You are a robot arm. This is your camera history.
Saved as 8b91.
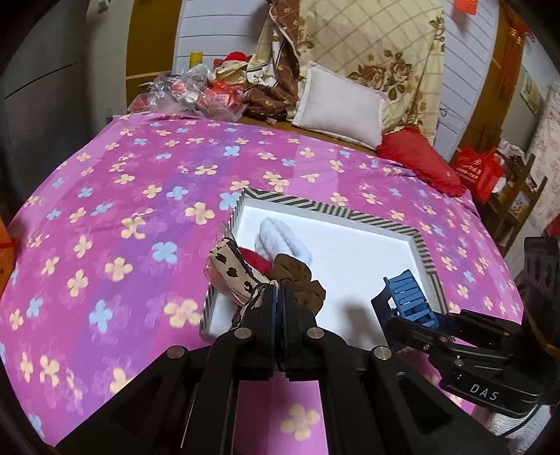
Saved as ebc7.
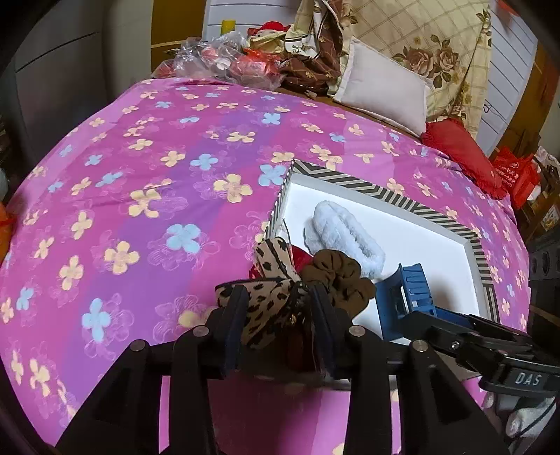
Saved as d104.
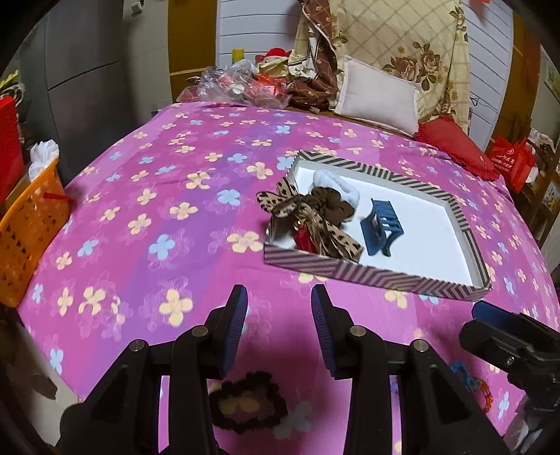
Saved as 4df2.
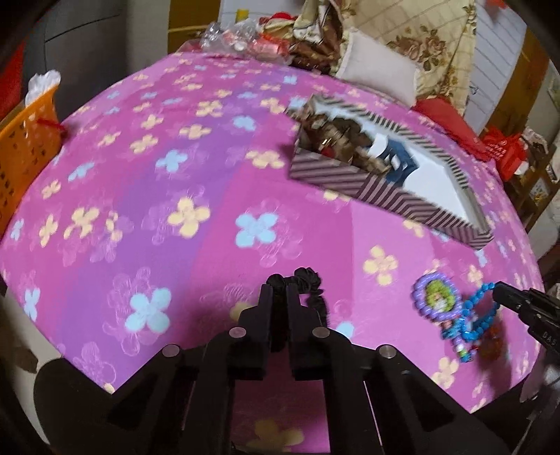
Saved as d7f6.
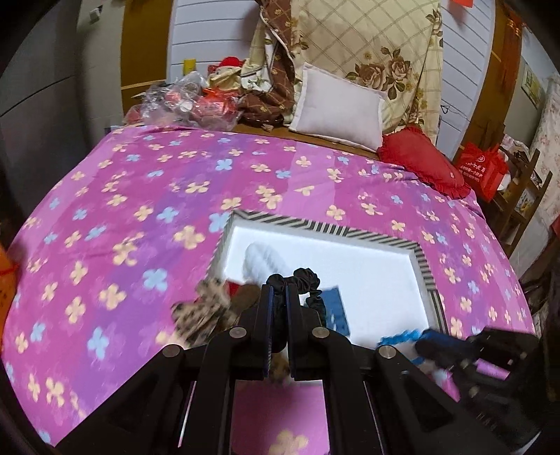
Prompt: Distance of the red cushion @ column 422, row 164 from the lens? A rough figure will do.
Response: Approximately 0.65 metres

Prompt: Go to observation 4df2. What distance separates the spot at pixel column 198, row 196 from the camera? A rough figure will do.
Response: Approximately 0.19 metres

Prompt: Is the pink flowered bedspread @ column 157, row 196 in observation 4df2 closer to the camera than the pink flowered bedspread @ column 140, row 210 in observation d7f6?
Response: Yes

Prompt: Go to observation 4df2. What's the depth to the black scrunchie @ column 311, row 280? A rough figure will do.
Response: Approximately 0.15 metres

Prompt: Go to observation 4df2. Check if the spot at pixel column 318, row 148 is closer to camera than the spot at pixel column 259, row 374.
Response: No

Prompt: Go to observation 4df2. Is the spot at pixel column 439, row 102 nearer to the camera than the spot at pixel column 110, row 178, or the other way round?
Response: The spot at pixel column 110, row 178

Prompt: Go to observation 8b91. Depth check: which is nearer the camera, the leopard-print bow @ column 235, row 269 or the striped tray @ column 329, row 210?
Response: The leopard-print bow

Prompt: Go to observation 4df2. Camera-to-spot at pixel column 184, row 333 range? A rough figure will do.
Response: Approximately 0.13 metres

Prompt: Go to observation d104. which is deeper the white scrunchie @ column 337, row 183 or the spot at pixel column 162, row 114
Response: The spot at pixel column 162, row 114

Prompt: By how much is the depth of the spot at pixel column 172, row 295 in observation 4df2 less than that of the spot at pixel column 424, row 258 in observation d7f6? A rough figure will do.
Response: 0.17 metres

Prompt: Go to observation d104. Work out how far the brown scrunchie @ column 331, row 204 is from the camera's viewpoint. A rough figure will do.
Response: Approximately 0.25 metres

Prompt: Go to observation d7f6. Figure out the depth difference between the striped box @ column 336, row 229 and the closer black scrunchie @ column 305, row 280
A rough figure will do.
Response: Approximately 0.18 metres

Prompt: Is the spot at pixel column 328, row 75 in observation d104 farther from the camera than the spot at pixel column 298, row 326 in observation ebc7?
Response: Yes

